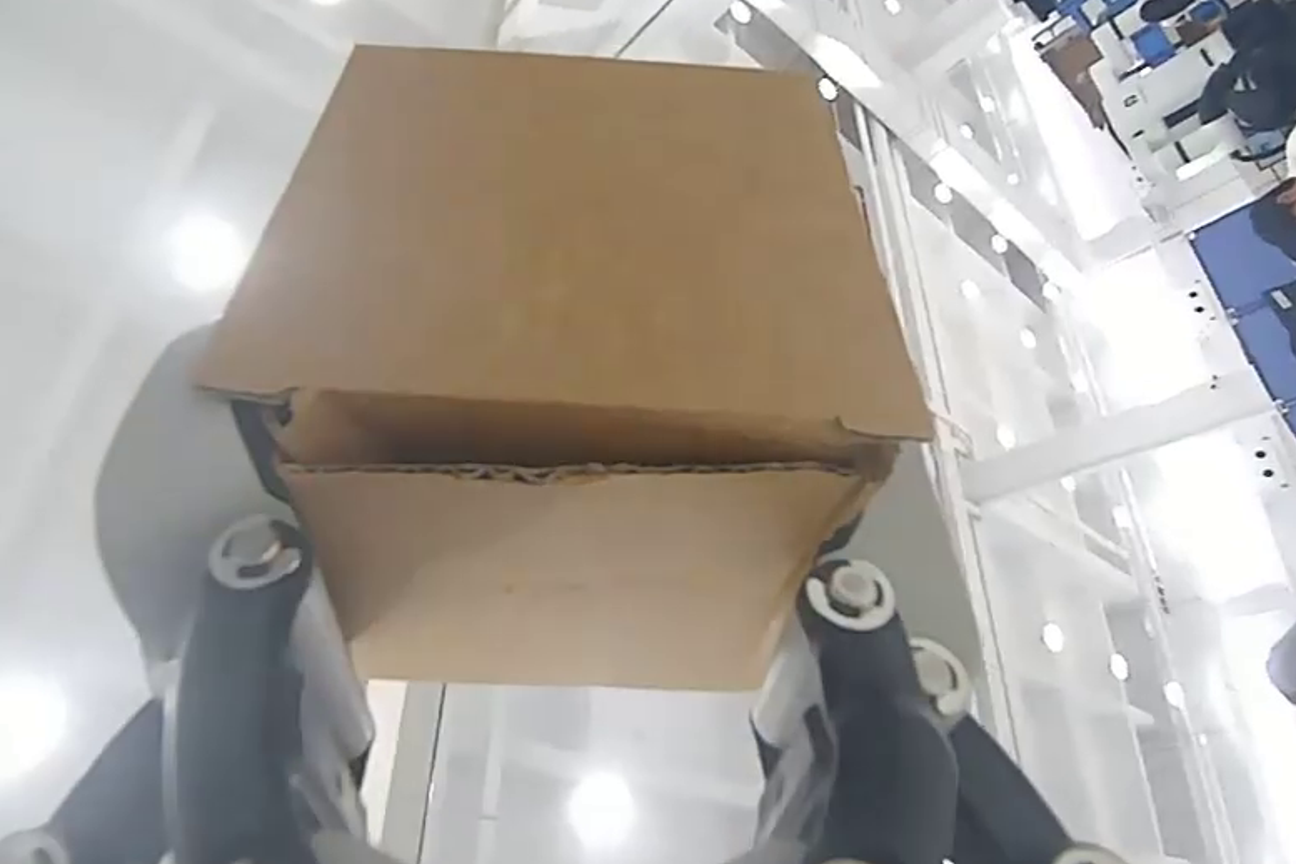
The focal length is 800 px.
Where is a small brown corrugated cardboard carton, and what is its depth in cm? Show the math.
Position in the image: (571, 346)
Edge pixels: (206, 356), (918, 384)
Size in the image = sqrt((918 - 206)^2 + (384 - 356)^2) = 713 px
True size ≈ 8.2 cm
Distance from the camera = focal length * true size / size in the image = 800 * 8.2 / 713 = 9.2 cm
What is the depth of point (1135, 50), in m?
4.259
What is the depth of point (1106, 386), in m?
7.379
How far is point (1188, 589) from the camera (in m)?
6.691
